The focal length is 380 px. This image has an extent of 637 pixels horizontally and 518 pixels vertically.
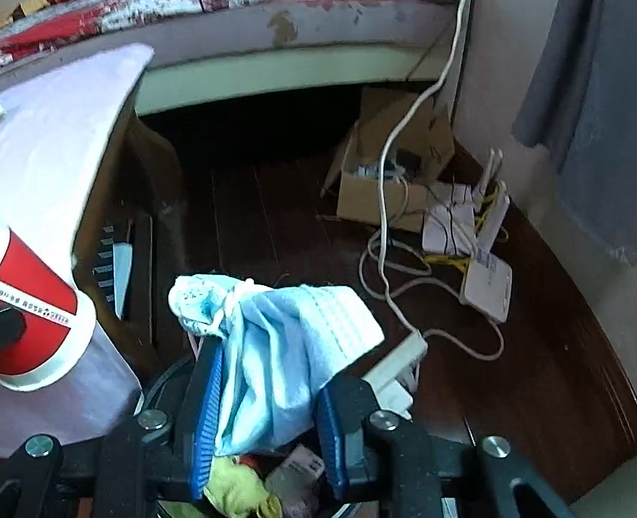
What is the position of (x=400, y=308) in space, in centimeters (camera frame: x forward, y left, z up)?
(71.7, -16.0, -9.4)

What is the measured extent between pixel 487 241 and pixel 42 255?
2.535 feet

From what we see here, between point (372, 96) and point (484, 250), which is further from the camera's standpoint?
point (372, 96)

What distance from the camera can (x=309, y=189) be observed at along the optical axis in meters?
0.95

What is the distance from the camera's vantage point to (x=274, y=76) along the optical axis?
741 mm

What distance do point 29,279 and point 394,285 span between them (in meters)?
0.68

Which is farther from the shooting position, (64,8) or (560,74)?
(64,8)

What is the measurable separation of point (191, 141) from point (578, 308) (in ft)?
3.34

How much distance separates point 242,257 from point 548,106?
0.65 meters

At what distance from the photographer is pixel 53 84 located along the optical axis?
45.1cm

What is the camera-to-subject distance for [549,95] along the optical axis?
454 mm

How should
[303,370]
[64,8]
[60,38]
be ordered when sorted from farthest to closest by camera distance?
1. [64,8]
2. [60,38]
3. [303,370]

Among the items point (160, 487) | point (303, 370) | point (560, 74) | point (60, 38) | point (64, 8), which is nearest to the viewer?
point (160, 487)

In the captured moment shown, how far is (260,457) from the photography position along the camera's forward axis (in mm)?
494

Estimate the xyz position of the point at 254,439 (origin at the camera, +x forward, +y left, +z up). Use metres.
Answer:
(0.097, 0.017, -0.051)

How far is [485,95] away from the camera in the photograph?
31.79 inches

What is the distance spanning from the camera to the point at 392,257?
0.80m

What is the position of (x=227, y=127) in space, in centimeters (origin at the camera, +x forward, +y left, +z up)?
(95.1, 23.7, 35.2)

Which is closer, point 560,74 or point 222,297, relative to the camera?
point 222,297

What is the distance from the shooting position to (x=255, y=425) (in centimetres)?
9.6

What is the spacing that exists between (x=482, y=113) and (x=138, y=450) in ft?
3.25

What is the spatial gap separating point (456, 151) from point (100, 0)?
1013 millimetres

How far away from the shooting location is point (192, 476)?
6.4 cm
